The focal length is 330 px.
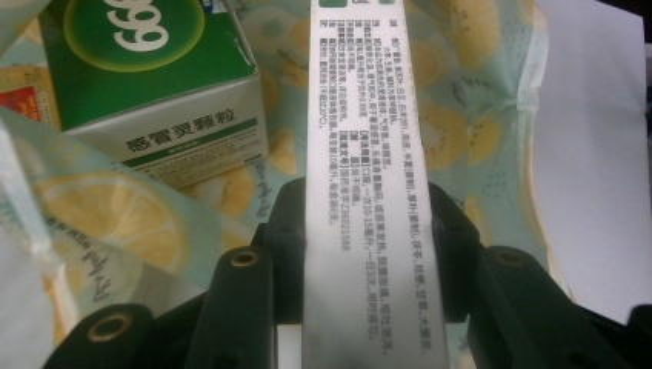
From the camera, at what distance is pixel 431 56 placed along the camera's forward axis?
0.24 meters

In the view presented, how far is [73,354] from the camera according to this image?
0.171 ft

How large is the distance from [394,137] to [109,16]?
13.4 centimetres

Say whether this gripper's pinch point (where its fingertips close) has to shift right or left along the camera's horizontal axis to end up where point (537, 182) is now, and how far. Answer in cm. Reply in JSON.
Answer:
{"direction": "right", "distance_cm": 13.7}

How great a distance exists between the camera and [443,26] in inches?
9.82

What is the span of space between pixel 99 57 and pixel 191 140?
0.05 metres

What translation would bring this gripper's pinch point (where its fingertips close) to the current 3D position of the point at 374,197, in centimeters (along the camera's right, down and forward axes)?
(0.0, -0.5, -4.6)

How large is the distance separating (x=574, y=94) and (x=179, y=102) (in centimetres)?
28.8

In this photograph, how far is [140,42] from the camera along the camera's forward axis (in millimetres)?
133

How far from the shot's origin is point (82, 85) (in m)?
0.12

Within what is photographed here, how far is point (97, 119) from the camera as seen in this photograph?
0.398 ft

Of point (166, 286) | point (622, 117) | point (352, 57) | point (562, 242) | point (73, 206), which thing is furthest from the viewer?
point (622, 117)

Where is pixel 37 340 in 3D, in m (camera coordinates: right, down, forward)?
(-0.141, 0.076, 0.162)

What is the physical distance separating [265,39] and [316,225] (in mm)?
206

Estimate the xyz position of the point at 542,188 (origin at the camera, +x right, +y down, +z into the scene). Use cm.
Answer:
(14.9, 0.2, 23.0)

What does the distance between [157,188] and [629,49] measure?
0.38 meters

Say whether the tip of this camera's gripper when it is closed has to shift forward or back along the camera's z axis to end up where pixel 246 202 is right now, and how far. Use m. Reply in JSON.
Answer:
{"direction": "forward", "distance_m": 0.078}

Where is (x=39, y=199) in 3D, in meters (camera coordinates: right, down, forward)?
(-0.097, 0.005, 0.111)

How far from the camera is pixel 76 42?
0.426 ft

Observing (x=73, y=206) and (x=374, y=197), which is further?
(x=73, y=206)

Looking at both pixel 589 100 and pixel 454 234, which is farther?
pixel 589 100

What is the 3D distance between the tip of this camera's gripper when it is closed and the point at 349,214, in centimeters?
4.8

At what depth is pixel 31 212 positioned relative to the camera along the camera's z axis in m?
0.11

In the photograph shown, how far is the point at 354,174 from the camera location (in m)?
0.07

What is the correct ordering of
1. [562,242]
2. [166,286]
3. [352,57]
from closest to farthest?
[352,57], [166,286], [562,242]

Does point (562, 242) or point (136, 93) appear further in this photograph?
point (562, 242)

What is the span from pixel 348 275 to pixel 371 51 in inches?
2.15
